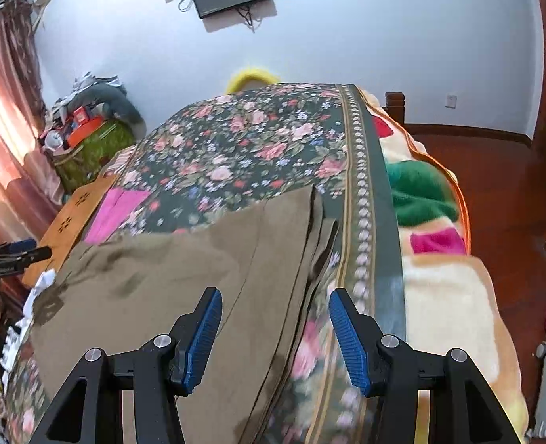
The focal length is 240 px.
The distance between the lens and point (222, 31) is 1.086 m.
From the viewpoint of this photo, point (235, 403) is 0.151 m away.
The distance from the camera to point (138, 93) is 1.384 m.
